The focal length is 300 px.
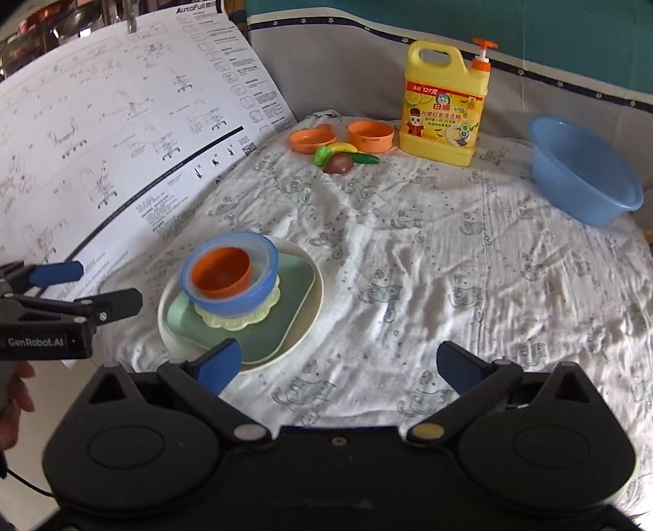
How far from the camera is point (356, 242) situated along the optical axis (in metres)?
0.378

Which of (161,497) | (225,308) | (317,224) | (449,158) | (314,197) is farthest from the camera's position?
(449,158)

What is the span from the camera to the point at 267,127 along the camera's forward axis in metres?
0.670

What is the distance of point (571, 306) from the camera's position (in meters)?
0.303

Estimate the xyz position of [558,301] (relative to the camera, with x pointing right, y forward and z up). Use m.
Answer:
(0.279, 0.309, -0.040)

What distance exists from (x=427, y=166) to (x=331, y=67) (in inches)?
15.00

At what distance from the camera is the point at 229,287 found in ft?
0.900

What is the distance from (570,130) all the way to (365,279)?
1.897ft

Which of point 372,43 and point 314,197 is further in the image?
point 372,43

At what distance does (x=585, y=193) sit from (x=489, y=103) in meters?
0.309

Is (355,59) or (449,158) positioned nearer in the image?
(449,158)

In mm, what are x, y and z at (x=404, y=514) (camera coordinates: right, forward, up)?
(10, 35, -38)

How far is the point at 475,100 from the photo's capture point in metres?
0.420

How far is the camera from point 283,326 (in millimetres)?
285

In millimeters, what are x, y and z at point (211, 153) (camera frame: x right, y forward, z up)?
(-252, 536, 232)

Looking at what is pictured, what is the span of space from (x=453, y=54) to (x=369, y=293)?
0.424m

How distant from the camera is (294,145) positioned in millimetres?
543

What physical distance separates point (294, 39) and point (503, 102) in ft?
1.754

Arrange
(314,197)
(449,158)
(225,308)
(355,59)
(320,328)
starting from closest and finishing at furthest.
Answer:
(225,308) < (320,328) < (314,197) < (449,158) < (355,59)

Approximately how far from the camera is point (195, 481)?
0.127 ft

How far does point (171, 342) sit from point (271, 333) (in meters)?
0.108

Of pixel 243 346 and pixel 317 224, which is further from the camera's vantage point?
pixel 317 224

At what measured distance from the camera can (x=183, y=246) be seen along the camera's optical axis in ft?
1.310
